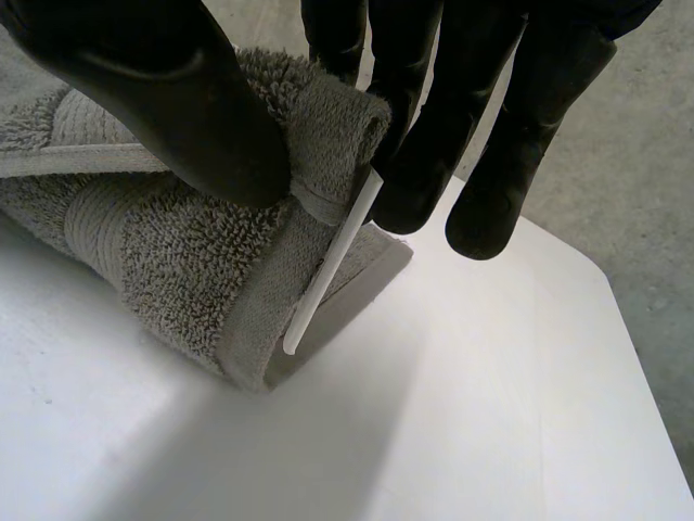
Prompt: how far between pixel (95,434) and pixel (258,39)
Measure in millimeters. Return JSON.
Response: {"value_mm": 674}

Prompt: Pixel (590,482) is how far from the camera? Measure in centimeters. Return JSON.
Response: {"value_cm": 25.8}

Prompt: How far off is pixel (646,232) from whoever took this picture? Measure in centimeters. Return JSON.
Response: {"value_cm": 60.5}

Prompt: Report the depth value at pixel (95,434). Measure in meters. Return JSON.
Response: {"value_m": 0.163}

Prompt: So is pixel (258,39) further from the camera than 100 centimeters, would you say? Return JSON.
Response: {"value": false}

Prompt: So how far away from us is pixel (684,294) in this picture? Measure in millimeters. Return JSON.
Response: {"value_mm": 620}

